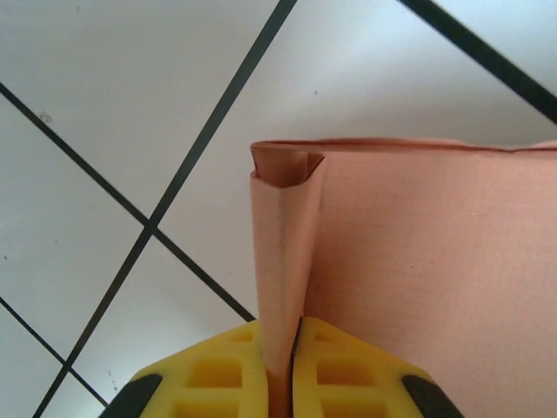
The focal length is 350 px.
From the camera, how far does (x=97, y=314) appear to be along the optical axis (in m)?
0.146

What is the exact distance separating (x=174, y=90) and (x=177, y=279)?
0.064 m

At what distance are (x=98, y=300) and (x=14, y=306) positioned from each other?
59 mm

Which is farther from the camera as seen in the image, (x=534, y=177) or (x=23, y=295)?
(x=23, y=295)

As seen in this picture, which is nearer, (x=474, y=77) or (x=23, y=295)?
(x=474, y=77)

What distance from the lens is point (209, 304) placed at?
0.122m

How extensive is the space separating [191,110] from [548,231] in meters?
0.096

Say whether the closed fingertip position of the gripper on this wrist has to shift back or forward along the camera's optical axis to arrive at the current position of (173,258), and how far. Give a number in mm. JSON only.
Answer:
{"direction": "forward", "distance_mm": 28}

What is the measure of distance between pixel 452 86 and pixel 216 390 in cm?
8.0

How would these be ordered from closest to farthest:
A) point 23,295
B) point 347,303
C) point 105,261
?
1. point 347,303
2. point 105,261
3. point 23,295

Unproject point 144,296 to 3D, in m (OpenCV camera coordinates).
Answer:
(-0.051, 0.033, 0.132)

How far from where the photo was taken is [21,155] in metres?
0.134

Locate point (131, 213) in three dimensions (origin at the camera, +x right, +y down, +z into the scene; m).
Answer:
(-0.052, 0.001, 0.123)

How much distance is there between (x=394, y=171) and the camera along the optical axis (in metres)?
0.082

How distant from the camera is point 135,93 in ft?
0.354

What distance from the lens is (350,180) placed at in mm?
86

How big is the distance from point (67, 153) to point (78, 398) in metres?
0.125

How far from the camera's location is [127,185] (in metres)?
0.119

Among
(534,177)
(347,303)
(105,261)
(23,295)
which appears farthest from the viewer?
(23,295)

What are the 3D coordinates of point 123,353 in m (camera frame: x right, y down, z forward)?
(-0.066, 0.062, 0.147)

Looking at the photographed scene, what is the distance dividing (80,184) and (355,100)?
103 mm

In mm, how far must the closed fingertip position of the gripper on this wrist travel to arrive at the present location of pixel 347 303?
20

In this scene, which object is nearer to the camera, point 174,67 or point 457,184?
point 457,184

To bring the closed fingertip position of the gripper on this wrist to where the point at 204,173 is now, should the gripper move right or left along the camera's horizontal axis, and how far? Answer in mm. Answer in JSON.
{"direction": "left", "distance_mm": 24}

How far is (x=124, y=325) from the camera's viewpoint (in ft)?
0.464

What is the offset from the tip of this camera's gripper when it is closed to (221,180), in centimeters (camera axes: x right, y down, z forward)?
(-1.8, -4.3, 1.2)

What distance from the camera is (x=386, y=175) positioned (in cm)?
8.3
